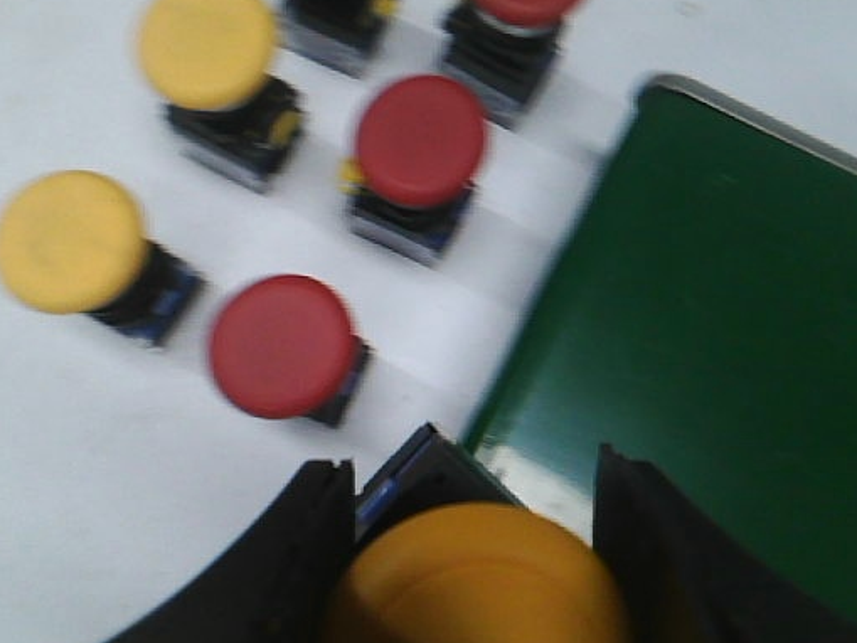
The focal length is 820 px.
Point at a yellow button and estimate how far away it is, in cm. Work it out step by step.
Position in the image: (71, 246)
Opposite edges: (53, 173), (85, 311)
Span in pixels = sqrt((85 - 53)^2 + (311 - 173)^2) = 142 px
Physical span: about 3.7 cm
Depth = focal length * physical span / span in pixels = 820 * 3.7 / 142 = 21.4 cm
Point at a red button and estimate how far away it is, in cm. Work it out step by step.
Position in the image: (420, 154)
Opposite edges: (420, 76), (420, 207)
Span in pixels = 207 - 76 = 131 px
Physical span: about 3.6 cm
Depth = focal length * physical span / span in pixels = 820 * 3.6 / 131 = 22.5 cm
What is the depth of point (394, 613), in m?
0.10
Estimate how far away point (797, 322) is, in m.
0.23
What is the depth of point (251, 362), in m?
0.21
